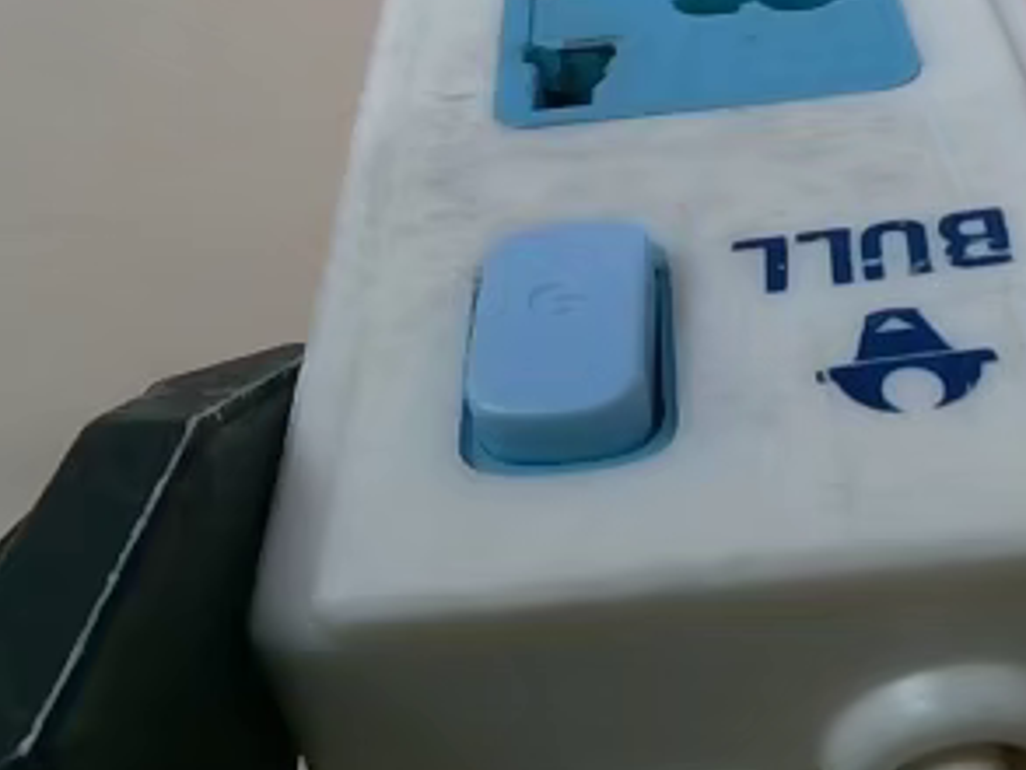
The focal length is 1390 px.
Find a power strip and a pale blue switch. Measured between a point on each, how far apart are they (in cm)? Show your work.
Power strip: at (765, 449), depth ≈ 7.9 cm
Pale blue switch: at (565, 348), depth ≈ 8.1 cm
Difference in the image plane ≈ 1.3 cm
Depth difference = 8.1 - 7.9 = 0.2 cm
Straight-line distance = √(difference in the image plane² + depth difference²) = √(1.3² + 0.2²) = 1.3 cm
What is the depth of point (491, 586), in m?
0.07
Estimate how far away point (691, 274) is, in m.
0.09
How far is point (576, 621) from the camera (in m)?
0.07
